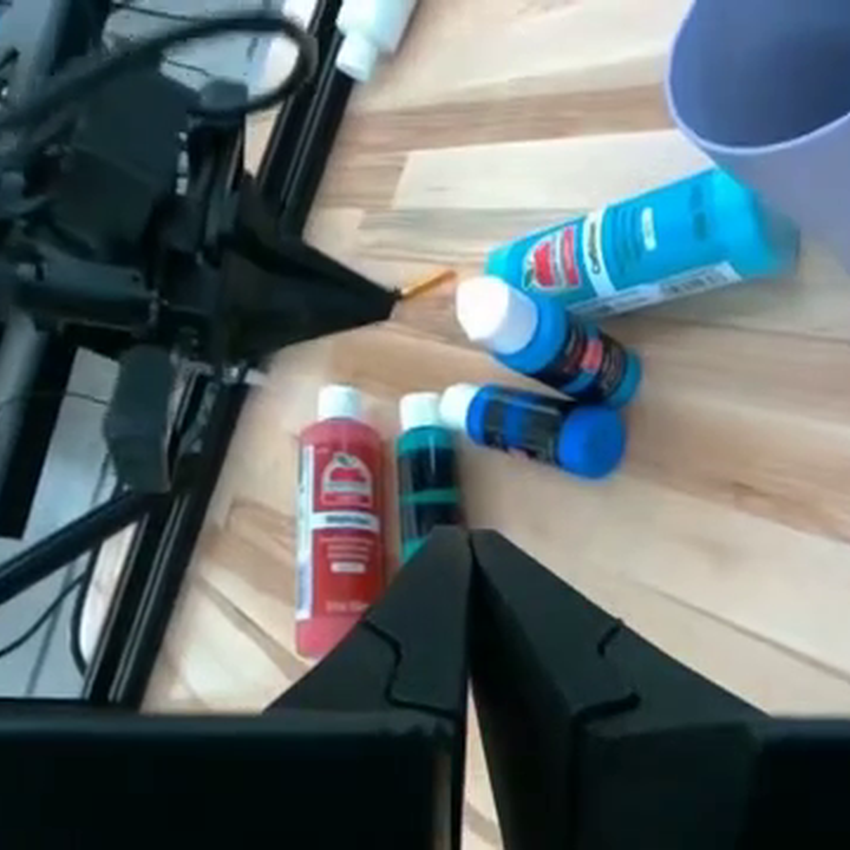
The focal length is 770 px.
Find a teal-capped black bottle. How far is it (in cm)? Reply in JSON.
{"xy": [428, 447], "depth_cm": 41.9}
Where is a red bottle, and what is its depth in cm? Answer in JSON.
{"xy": [338, 541], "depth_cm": 43.3}
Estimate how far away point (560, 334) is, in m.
0.324
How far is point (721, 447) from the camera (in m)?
0.328
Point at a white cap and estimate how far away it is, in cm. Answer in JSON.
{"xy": [497, 308], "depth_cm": 30.6}
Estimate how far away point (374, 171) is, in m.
0.573
